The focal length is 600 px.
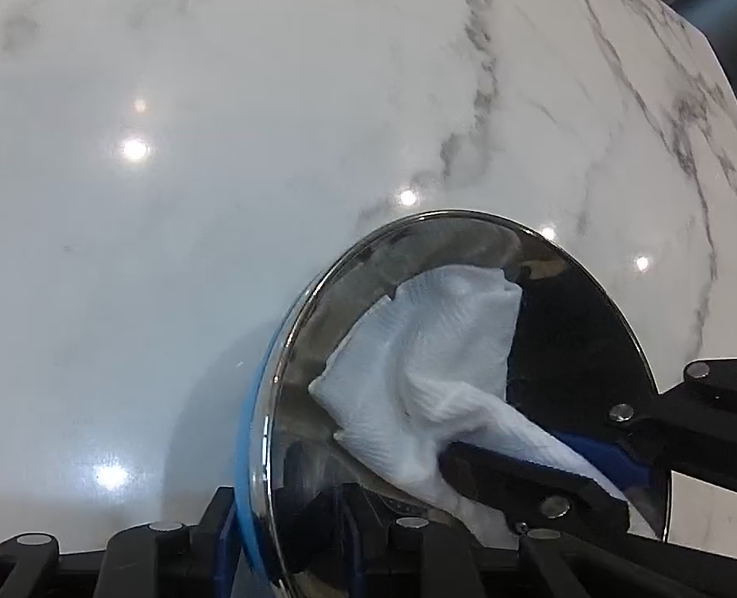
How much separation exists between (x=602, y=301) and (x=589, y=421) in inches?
1.45

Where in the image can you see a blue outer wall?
(249, 482)

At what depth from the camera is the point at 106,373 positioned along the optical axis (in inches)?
6.37

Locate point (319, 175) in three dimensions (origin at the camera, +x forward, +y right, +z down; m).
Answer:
(0.224, -0.018, -0.046)

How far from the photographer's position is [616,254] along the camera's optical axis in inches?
12.00

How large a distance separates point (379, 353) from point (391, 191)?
9.1 cm

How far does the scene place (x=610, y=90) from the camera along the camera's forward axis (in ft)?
1.22

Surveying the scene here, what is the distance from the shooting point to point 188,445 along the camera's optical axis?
0.17 meters

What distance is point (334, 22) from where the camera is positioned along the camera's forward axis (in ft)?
0.85

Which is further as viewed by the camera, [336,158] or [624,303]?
[624,303]

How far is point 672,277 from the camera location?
0.33 meters

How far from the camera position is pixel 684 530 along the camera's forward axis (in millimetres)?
270

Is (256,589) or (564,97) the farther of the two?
(564,97)

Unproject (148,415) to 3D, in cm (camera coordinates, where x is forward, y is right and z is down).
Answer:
(16.4, -6.3, 3.3)

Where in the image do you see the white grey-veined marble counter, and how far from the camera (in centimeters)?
(38, 224), 16.6 centimeters

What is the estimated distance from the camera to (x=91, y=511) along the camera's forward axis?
0.482 ft

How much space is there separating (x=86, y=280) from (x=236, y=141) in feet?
0.25

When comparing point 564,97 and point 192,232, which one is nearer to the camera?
point 192,232

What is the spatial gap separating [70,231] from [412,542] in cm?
13.8
